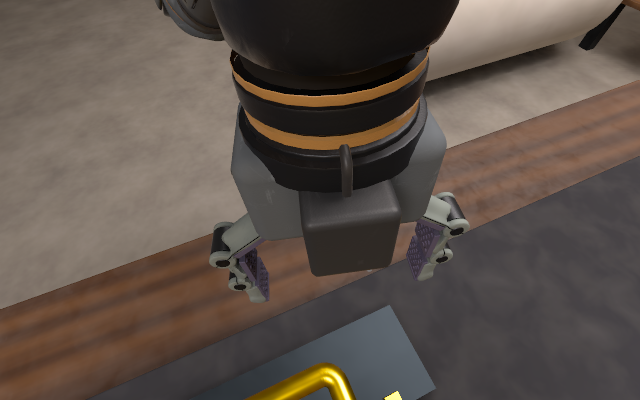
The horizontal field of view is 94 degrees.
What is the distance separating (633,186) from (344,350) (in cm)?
55.7

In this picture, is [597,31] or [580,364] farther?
[597,31]

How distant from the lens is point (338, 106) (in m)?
0.078

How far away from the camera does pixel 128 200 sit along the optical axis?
1594 mm

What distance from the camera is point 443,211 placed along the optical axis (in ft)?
0.543

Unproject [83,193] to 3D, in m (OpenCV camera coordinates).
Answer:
(-1.284, -0.035, 1.625)

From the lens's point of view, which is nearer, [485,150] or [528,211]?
[528,211]

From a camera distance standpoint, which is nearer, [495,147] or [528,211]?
[528,211]

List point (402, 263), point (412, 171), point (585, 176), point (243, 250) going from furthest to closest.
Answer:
point (585, 176) → point (402, 263) → point (243, 250) → point (412, 171)

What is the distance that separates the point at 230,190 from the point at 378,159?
1.613 metres

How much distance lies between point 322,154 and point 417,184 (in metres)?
0.043

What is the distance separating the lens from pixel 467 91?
209.0 centimetres

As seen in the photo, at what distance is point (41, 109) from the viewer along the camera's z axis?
2041mm

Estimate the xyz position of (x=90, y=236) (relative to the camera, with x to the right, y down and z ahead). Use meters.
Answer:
(-1.129, 0.180, 1.472)

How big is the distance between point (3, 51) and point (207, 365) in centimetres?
357.0

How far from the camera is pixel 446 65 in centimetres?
178.3

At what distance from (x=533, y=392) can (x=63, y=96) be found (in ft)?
9.466

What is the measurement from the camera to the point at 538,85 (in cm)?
211.8

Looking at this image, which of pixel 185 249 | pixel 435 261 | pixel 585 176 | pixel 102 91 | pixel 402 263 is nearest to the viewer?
pixel 435 261

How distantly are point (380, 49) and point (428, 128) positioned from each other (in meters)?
0.046

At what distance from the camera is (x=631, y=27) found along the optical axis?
2.566 m

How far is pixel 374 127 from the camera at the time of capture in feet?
0.288

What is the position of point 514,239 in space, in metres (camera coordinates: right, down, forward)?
(0.292, 0.059, 0.450)
